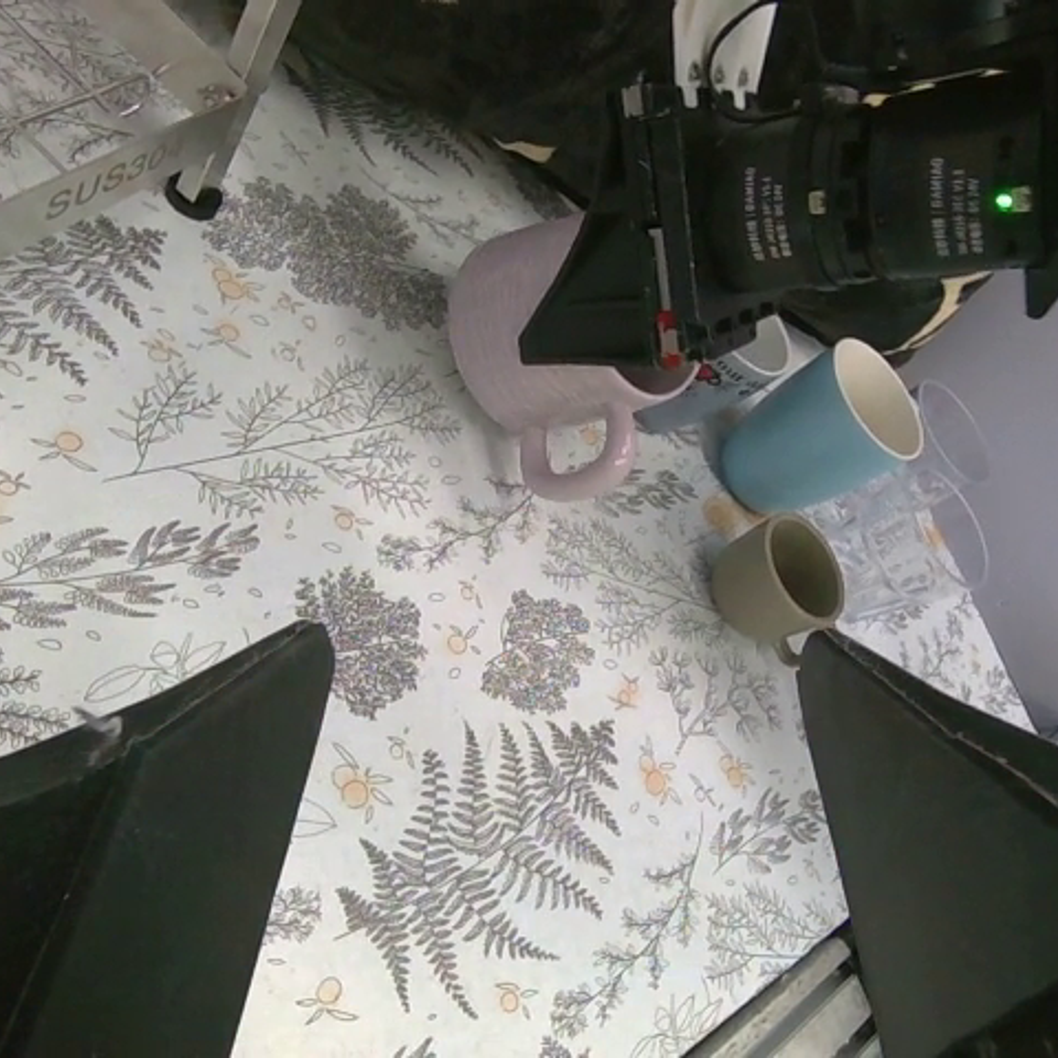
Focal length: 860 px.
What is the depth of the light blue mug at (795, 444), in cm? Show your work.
Physical size: about 12.5 cm
Endpoints: (725, 484), (904, 385)
Apparent size = sqrt((904 - 725)^2 + (484 - 385)^2) = 205 px
Depth = focal length * physical size / apparent size = 860 * 12.5 / 205 = 52.4 cm
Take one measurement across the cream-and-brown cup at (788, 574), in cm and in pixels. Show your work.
Physical size: about 7.3 cm
Endpoints: (741, 631), (821, 537)
Apparent size = sqrt((821 - 741)^2 + (631 - 537)^2) = 123 px
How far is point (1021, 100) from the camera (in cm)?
23.2
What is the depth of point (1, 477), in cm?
29.1
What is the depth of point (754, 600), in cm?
47.1
